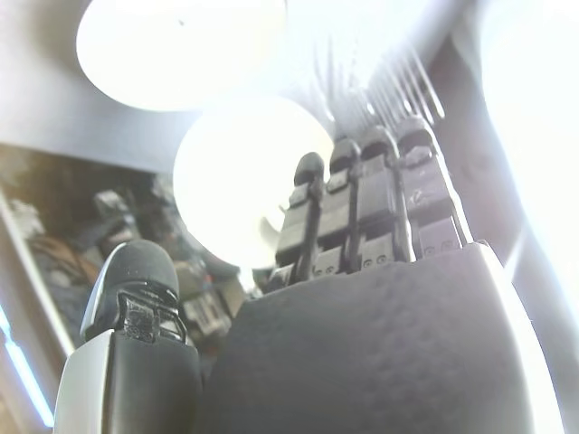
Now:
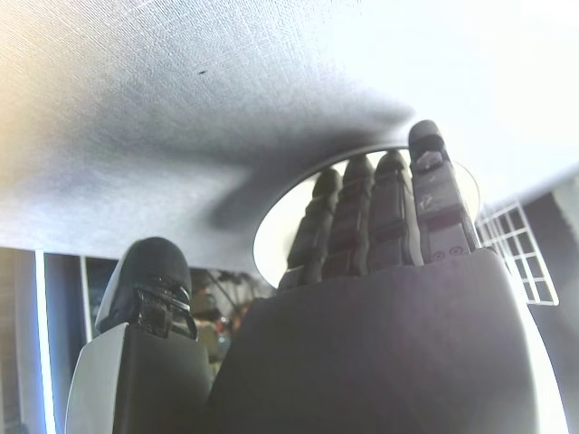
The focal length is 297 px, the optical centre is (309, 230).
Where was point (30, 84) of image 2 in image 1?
out of view
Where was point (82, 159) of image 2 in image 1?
out of view
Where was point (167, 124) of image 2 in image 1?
out of view
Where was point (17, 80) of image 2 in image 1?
out of view
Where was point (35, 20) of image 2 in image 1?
out of view
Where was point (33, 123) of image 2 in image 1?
out of view
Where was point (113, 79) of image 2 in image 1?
out of view
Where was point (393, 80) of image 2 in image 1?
out of view
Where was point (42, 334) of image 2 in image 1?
out of view
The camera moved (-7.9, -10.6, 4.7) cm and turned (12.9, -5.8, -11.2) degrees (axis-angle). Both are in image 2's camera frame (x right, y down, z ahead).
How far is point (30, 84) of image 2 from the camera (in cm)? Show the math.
Same point in image 1: out of view, so can't triangulate
Depth by eye ≈ 9.1 cm
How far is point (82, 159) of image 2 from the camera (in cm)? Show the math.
Same point in image 1: out of view, so can't triangulate
Depth by eye ≈ 13.5 cm
